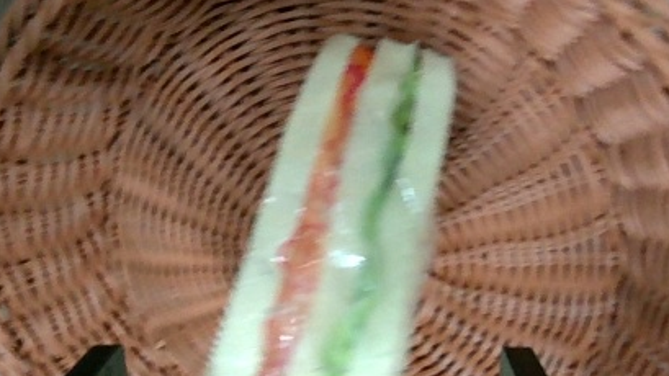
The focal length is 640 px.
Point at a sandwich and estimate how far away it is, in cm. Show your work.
Location: (327, 285)
Endpoints: (243, 260), (413, 314)
Span in the image = √((413 − 243)² + (314 − 260)²) = 178 px
Physical span ≈ 5.1 cm
Distance from the camera = focal length × physical span / span in the image = 640 × 5.1 / 178 = 18.3 cm
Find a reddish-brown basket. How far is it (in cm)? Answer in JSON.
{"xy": [656, 177], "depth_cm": 20.8}
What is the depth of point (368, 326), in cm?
17.2
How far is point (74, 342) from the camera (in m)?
0.277
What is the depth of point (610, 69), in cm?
20.1
